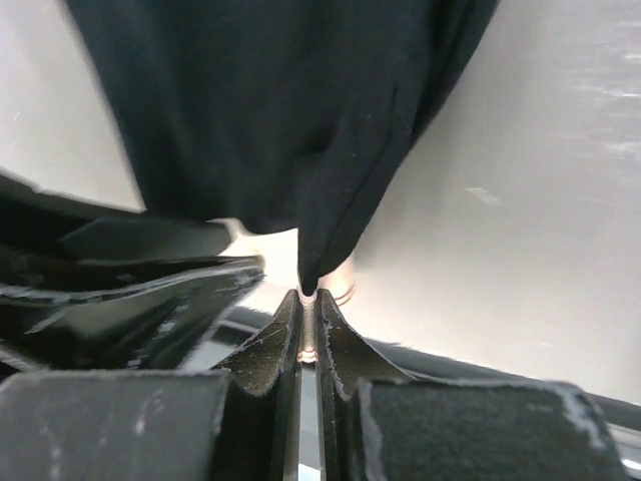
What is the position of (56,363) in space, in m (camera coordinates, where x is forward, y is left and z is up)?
(0.114, 0.078, -0.035)

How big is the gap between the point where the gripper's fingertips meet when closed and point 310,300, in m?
0.019

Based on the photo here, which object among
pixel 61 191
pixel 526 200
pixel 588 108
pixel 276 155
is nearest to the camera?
pixel 588 108

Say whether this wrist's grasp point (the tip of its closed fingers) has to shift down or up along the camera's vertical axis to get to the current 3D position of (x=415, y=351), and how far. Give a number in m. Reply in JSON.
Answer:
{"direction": "down", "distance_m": 0.036}

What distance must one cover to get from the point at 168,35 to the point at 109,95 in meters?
0.045

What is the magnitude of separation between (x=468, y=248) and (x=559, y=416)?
5.38 inches

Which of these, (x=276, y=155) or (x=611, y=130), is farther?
(x=276, y=155)

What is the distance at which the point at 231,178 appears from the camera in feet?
0.605

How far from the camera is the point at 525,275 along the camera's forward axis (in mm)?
158

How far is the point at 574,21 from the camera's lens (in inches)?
4.35

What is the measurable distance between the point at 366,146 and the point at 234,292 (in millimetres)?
81

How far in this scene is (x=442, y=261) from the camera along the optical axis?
0.169 meters

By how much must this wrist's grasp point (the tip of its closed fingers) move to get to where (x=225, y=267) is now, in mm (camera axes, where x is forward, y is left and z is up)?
(10, 34, 11)

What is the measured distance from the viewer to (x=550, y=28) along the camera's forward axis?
11.3 cm

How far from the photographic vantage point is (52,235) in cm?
14.0

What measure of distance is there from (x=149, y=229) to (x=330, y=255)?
0.258 ft

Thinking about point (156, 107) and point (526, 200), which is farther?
point (156, 107)

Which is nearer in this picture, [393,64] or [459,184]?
[393,64]

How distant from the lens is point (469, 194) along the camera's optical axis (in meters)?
0.149

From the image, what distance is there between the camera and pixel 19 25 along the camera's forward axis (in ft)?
0.611

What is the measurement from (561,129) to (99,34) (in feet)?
0.606

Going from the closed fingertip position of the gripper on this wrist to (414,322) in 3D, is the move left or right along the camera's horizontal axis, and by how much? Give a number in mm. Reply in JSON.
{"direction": "right", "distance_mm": 50}

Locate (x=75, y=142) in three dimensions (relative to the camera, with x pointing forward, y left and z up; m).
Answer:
(0.216, 0.136, 0.056)

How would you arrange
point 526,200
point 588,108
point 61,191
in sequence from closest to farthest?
1. point 588,108
2. point 526,200
3. point 61,191

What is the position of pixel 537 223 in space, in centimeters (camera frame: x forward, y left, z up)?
(14.5, -8.1, 0.7)

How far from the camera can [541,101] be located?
0.124m

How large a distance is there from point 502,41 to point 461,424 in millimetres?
125
